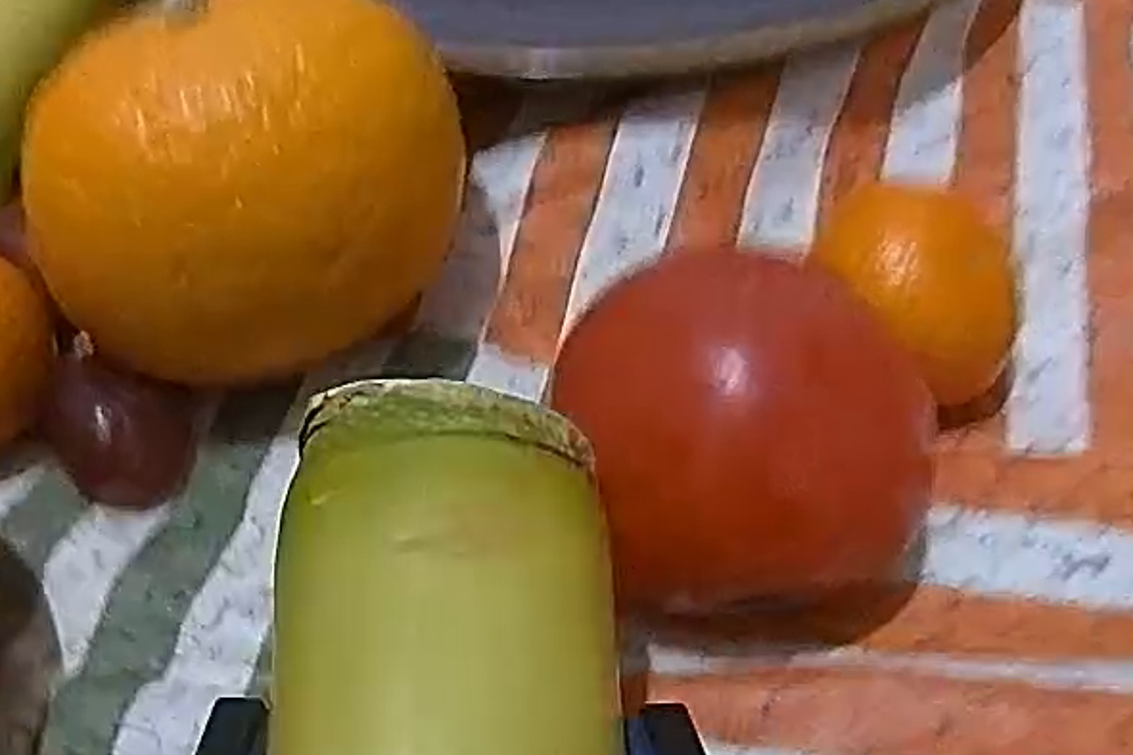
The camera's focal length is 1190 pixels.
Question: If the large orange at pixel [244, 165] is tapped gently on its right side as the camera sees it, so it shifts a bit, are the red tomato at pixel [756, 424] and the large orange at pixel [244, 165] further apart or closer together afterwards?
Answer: further apart

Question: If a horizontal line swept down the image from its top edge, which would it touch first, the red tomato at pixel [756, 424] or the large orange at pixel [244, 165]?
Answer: the large orange

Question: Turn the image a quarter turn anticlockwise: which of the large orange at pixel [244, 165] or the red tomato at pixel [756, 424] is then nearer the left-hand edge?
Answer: the large orange

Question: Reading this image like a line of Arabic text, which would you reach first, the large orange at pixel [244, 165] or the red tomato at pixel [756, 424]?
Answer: the red tomato

